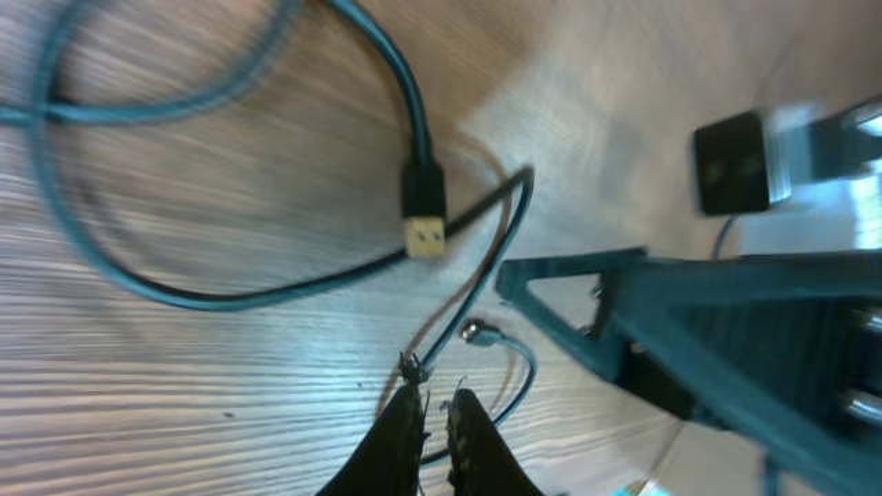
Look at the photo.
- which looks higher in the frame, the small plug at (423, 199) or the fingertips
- The small plug at (423, 199).
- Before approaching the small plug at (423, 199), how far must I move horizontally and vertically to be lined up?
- Left: 0.3 in; up: 0.2 in.
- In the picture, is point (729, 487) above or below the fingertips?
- Below.
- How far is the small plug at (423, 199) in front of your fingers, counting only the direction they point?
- 4.5 in.
